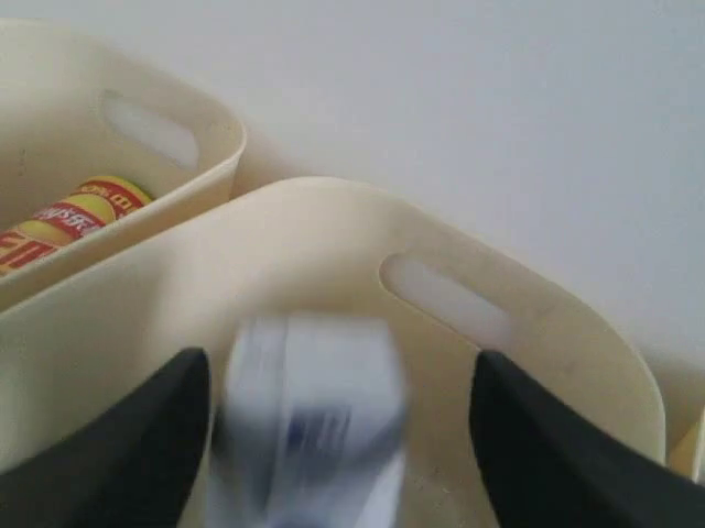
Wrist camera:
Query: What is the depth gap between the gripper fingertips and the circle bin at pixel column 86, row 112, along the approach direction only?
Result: 25.1 centimetres
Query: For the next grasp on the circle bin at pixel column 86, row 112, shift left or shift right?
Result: left
